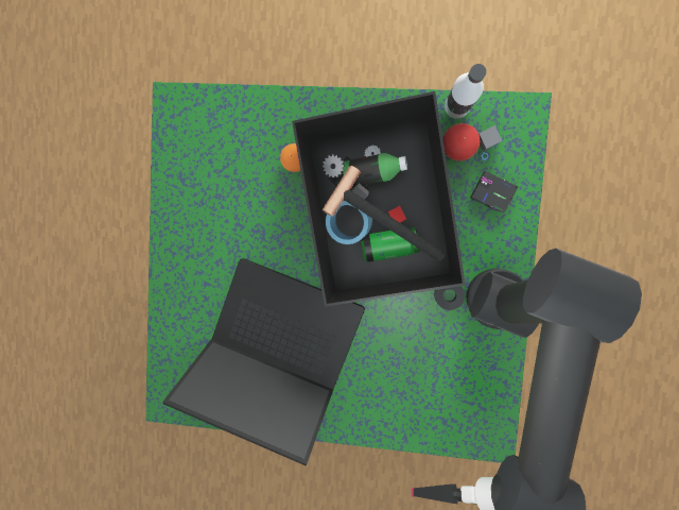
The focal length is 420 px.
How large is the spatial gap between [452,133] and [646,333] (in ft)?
4.13

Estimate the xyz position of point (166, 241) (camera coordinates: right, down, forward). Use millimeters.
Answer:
(-461, -35, 1118)

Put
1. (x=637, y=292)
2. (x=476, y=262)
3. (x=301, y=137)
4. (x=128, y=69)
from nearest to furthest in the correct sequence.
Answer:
(x=637, y=292)
(x=301, y=137)
(x=476, y=262)
(x=128, y=69)

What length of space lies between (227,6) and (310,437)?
1622mm

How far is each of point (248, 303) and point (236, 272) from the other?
8.6cm

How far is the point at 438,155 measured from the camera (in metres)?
0.91

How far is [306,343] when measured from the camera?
1084mm

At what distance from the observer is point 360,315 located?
3.488 ft

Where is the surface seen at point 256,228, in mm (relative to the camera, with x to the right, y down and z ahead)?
(-215, -67, 1088)

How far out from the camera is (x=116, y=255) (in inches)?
71.54

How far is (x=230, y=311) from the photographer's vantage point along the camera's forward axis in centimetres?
110.1

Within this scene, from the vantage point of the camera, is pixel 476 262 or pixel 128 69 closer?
pixel 476 262

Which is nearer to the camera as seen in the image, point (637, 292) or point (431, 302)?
point (637, 292)

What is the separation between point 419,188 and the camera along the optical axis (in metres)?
1.03

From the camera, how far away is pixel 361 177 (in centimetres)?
95.3

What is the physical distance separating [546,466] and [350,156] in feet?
2.49

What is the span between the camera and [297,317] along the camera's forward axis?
42.59 inches
